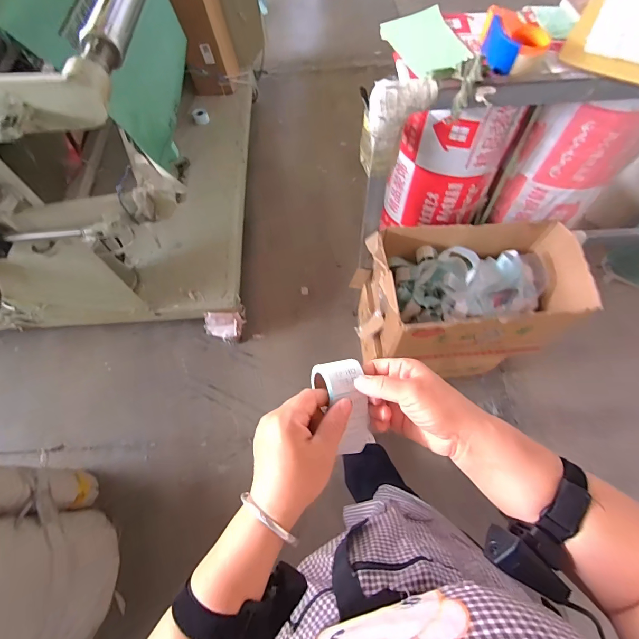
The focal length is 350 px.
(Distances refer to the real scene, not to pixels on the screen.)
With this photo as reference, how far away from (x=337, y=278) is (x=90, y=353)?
1132mm

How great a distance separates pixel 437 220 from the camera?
1.080 m

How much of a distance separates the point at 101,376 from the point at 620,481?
2.034 meters

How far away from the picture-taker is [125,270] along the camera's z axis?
53.24 inches

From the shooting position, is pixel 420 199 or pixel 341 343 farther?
pixel 341 343

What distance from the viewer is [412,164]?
0.967m

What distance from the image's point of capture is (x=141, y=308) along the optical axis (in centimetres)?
136.9

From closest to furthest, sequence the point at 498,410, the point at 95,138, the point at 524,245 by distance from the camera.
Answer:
the point at 524,245 < the point at 498,410 < the point at 95,138

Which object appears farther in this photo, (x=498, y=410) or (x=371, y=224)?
(x=498, y=410)

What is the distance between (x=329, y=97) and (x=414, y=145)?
1.459 meters

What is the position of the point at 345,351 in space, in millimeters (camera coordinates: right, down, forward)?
(111, 138, 1490)

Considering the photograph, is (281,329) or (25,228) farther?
(281,329)

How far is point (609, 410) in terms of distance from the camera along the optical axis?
128.4 centimetres

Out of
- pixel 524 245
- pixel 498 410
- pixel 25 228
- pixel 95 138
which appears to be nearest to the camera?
pixel 25 228

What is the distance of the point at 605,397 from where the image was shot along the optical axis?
1.289 meters

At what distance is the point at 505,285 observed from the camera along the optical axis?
109.0cm

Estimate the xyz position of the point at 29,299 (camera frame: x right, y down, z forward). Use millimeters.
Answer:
(-1002, -69, 1208)

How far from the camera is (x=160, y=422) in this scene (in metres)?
1.335

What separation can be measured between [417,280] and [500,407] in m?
0.663

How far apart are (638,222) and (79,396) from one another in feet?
7.864

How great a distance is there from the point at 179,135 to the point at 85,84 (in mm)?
1442

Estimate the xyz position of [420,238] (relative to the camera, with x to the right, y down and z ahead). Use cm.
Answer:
(31.0, -24.8, 107.0)

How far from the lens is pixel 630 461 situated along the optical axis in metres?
1.251
